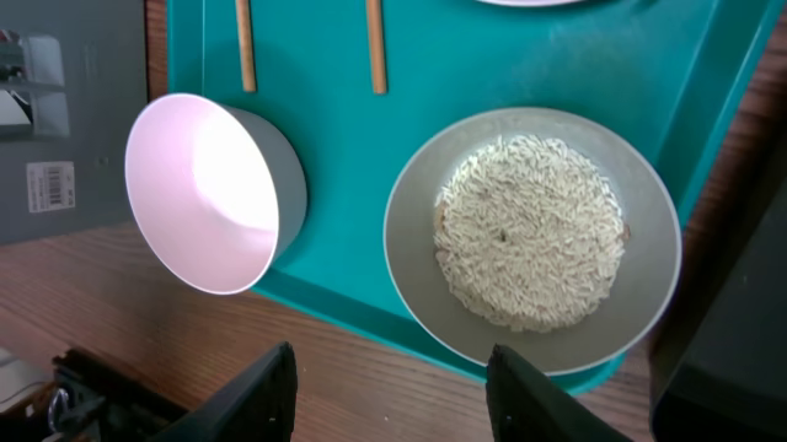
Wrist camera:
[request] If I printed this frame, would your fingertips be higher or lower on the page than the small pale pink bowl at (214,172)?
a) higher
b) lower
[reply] b
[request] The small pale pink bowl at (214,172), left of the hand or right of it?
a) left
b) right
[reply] a
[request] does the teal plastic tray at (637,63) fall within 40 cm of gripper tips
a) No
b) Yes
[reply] b
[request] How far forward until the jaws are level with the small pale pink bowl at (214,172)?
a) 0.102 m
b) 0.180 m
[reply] b
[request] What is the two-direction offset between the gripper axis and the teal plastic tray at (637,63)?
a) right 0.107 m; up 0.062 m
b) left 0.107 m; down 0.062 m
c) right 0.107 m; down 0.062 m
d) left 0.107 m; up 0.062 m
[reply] a
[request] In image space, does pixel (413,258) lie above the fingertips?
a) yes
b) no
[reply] a
